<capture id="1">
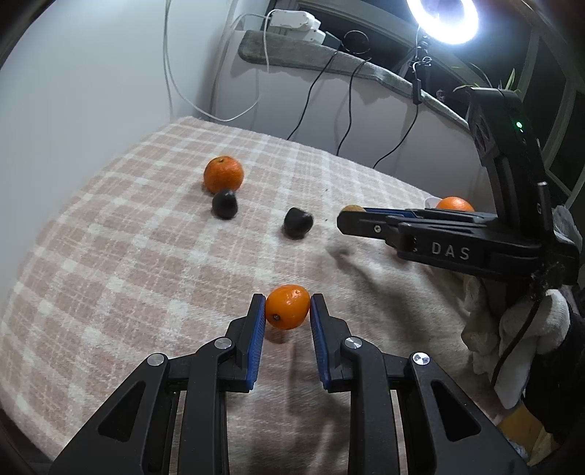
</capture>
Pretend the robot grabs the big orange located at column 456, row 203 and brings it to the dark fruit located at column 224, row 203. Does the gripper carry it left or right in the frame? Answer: left
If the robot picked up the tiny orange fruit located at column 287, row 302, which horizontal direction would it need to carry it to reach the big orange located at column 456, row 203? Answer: right
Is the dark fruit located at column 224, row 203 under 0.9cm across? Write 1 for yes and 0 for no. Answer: 0
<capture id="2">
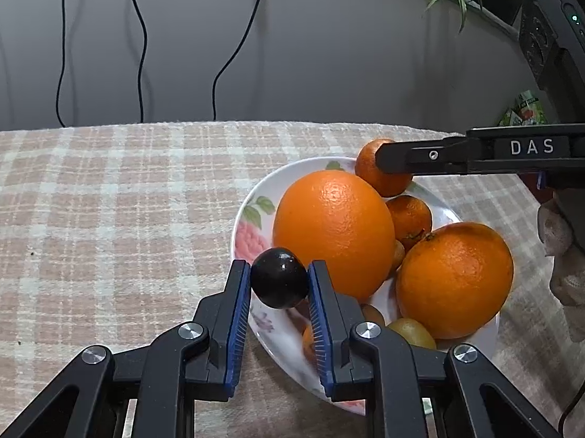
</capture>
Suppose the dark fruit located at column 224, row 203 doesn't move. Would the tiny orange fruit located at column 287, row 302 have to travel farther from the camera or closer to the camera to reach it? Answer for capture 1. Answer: farther
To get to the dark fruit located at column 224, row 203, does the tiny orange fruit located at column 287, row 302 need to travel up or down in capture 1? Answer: up
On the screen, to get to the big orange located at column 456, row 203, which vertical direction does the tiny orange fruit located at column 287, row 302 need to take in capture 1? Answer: up
